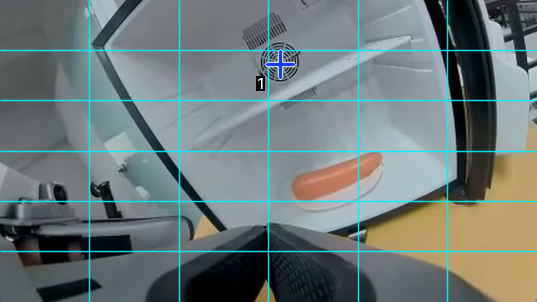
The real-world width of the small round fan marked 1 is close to 85 mm.
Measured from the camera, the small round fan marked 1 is 388 mm away.
